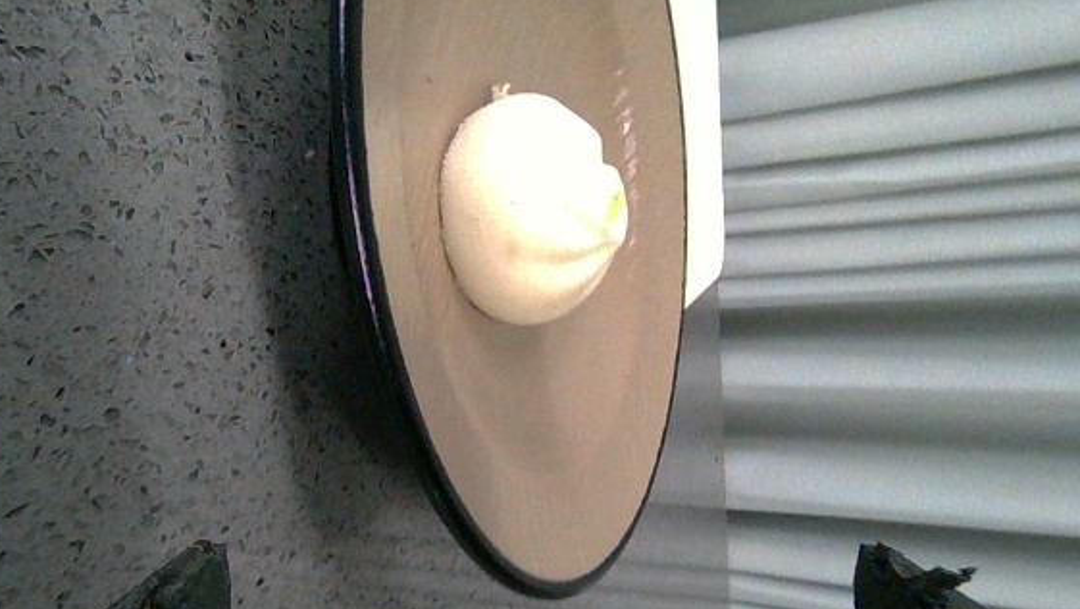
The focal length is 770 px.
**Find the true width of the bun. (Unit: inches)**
That'd be about 1.9 inches.

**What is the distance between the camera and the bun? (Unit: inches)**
Maybe 6.8 inches.

